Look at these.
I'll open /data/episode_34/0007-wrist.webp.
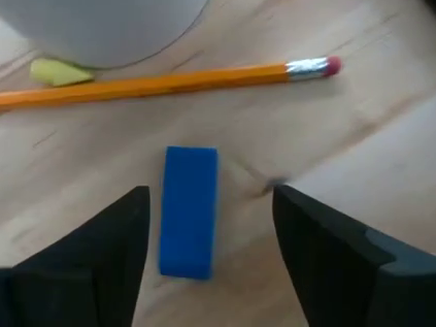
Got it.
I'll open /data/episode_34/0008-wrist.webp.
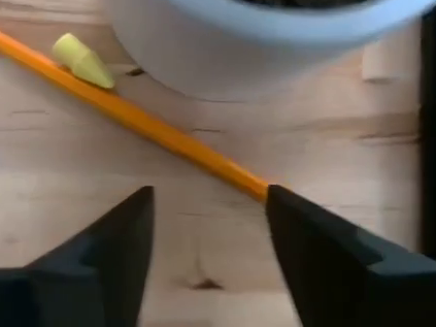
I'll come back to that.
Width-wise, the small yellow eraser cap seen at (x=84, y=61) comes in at 1 cm.
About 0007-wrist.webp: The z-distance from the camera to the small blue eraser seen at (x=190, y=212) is 12 cm.
